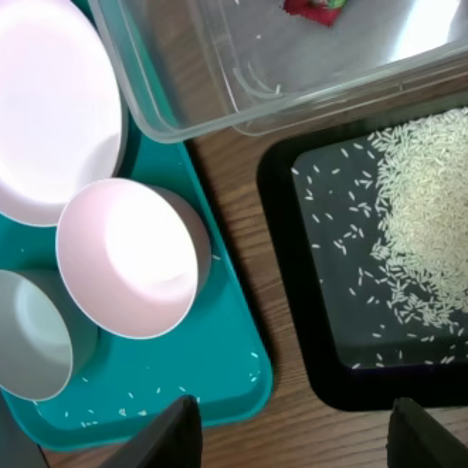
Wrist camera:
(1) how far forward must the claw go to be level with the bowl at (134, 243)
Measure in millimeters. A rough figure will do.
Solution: 262 mm.
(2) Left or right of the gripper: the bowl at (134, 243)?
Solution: Left.
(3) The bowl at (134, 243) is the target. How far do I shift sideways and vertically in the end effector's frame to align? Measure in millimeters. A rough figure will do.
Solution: Left: 127 mm and down: 73 mm.
